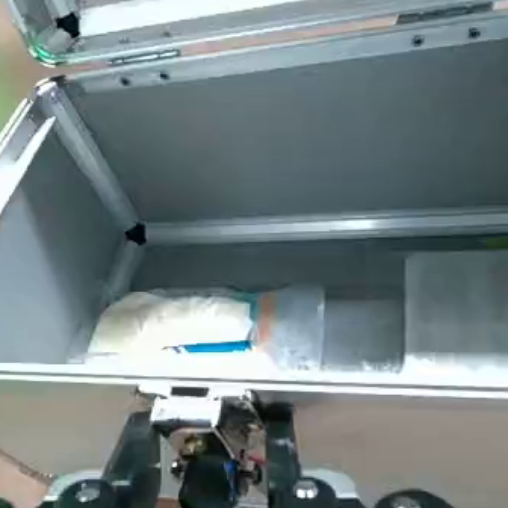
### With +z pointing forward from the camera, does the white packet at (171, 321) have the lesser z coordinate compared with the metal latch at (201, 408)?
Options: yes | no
no

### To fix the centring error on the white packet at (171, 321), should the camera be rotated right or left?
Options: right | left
left

